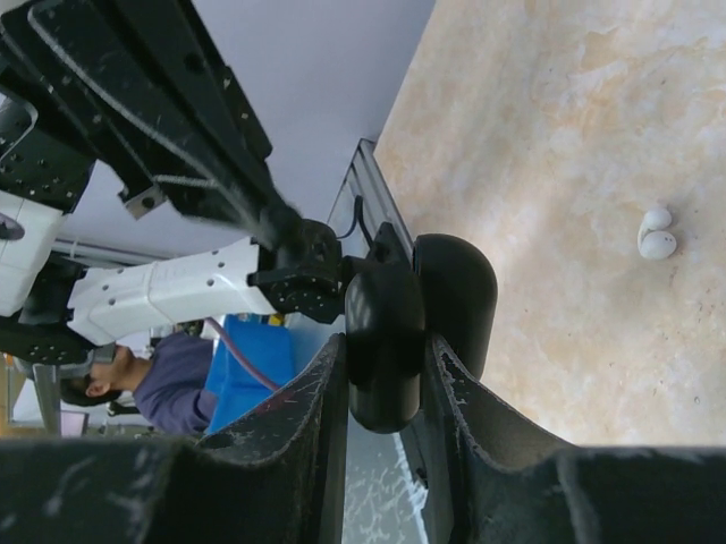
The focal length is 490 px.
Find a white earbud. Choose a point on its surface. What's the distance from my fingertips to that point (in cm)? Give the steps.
Where the fingertips would meet: pixel (389, 343), depth ≈ 14.9 cm
White earbud: pixel (655, 240), depth ≈ 25.5 cm
Forward = object depth - fingertip depth = 25.5 - 14.9 = 10.6 cm
Right of the fingertips ≈ 13.6 cm
Down from the fingertips ≈ -3.9 cm
Total distance = √(forward² + right² + down²) = √(10.6² + 13.6² + (-3.9)²) = 17.7 cm
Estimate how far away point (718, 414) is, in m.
0.22
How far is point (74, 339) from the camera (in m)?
0.47
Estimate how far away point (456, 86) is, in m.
0.51
